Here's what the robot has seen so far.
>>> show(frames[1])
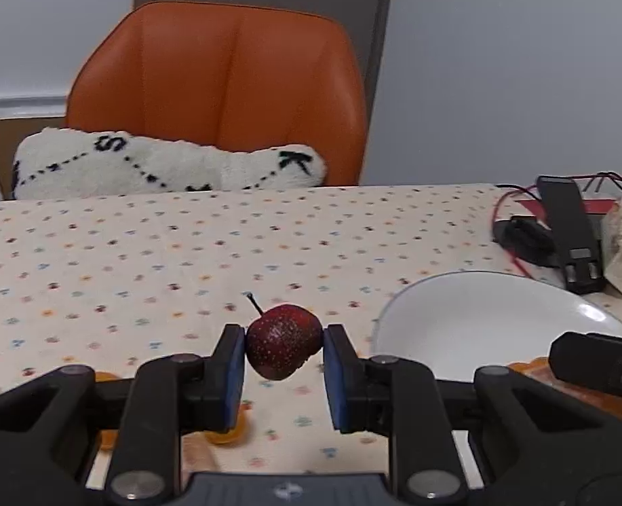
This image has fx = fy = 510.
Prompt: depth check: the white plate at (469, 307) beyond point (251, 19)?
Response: nope

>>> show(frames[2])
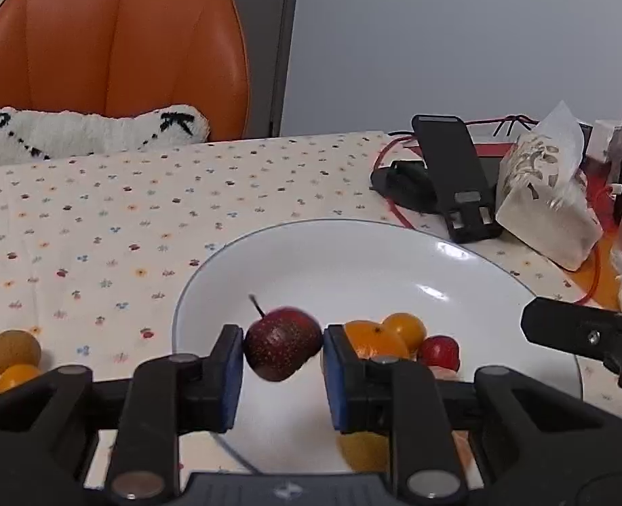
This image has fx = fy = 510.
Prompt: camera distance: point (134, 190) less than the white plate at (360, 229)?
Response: nope

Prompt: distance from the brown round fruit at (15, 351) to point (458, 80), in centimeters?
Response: 109.7 centimeters

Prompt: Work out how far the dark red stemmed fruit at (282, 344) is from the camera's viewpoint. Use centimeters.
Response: 14.7 centimeters

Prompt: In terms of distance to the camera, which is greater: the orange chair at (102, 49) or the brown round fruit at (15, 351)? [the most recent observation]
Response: the orange chair

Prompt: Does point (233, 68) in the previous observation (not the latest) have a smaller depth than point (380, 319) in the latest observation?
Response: nope

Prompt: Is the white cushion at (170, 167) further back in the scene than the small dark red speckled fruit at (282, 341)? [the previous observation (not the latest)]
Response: yep

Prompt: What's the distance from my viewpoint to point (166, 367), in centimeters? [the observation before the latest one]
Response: 10.5 centimeters

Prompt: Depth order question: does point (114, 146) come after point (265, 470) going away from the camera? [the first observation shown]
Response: yep

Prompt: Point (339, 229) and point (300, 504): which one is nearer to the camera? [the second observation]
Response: point (300, 504)

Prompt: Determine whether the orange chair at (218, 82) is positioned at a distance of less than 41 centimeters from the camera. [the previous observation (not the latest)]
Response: nope

